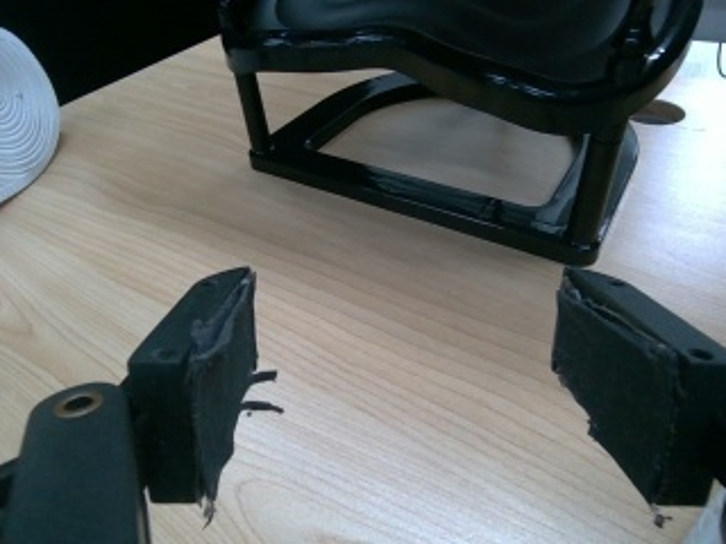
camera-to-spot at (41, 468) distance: 54mm.
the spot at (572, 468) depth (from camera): 203mm.
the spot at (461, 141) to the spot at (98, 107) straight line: 386mm.
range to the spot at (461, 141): 401mm.
